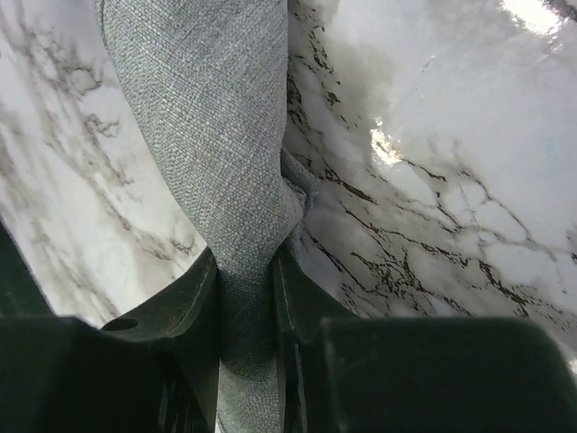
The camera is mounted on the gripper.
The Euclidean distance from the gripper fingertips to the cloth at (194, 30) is 80 mm.
